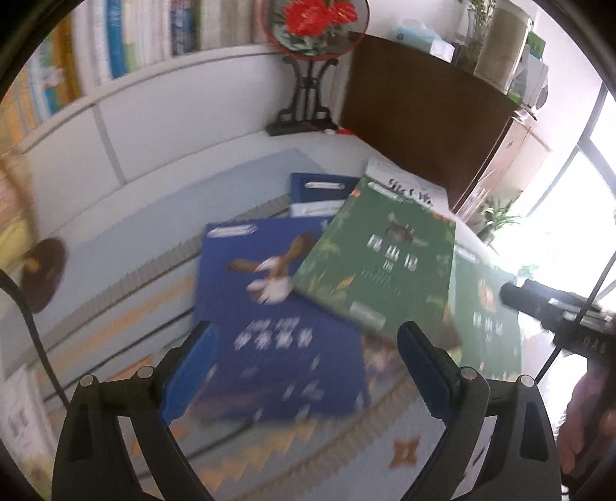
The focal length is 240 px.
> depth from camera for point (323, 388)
About 7.4 inches from the camera.
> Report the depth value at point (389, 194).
Somewhere near 13.0 inches.
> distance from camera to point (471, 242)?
12.7 inches.
